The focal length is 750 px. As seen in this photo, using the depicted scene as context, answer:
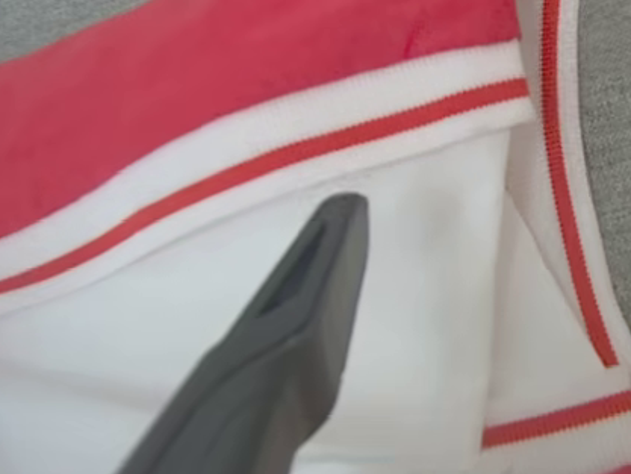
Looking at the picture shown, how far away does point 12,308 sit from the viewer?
0.188 m

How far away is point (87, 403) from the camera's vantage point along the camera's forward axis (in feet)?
0.586

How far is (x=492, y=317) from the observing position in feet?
0.474

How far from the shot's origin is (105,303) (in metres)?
0.181

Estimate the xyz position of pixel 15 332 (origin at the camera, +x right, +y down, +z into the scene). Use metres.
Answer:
(-0.063, 0.021, 0.190)

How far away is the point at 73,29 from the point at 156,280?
78mm

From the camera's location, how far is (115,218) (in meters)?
0.177

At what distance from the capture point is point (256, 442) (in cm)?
7.8

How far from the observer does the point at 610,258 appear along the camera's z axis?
13.8cm

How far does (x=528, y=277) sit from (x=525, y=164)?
0.023 meters

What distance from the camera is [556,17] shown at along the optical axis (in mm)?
146

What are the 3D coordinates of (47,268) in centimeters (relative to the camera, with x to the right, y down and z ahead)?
(-5.6, 0.7, 18.5)

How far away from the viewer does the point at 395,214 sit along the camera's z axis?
0.493 feet

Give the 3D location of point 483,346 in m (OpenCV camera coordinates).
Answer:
(0.032, 0.021, 0.142)
